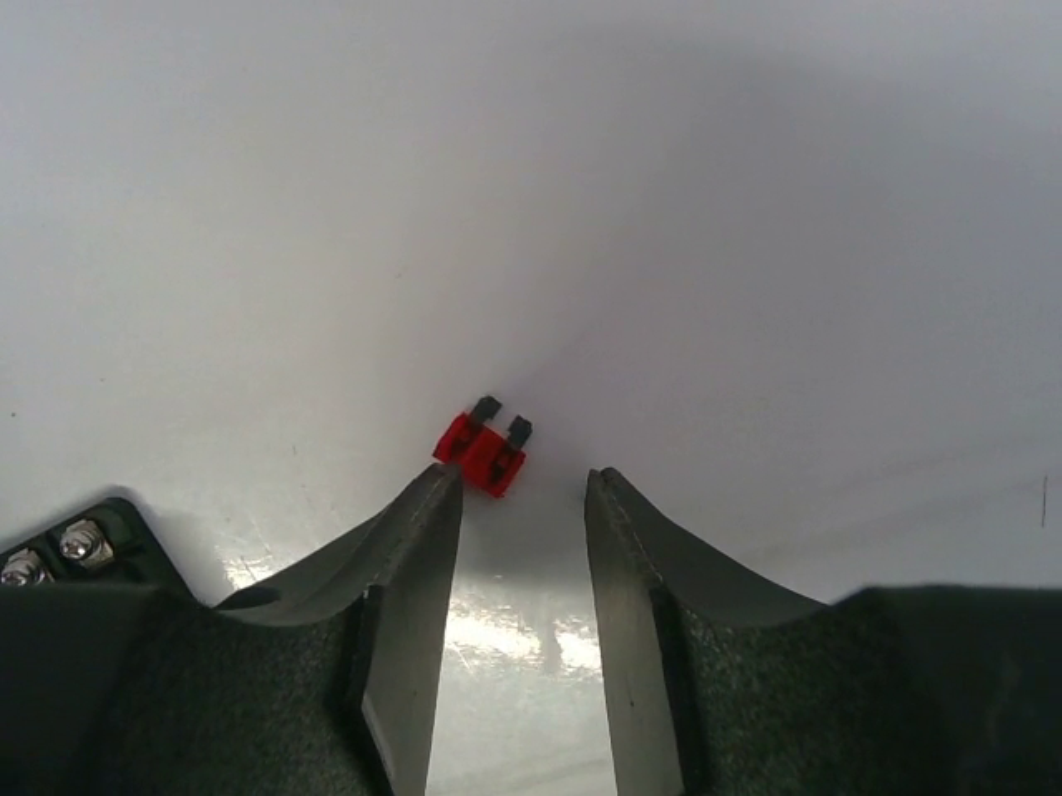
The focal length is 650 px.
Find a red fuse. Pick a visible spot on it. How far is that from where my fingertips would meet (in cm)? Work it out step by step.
Where the fingertips would meet: at (510, 481), depth ≈ 14.9 cm
Red fuse: at (492, 460), depth ≈ 14.9 cm
Ahead = object depth - fingertip depth = 14.9 - 14.9 = 0.0 cm
Right of the fingertips ≈ -0.4 cm
Down from the fingertips ≈ -0.5 cm
Distance = √(ahead² + right² + down²) = √(0.0² + (-0.4)² + (-0.5)²) = 0.6 cm
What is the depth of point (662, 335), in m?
0.149
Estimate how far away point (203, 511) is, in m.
0.152
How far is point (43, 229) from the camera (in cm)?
14.0
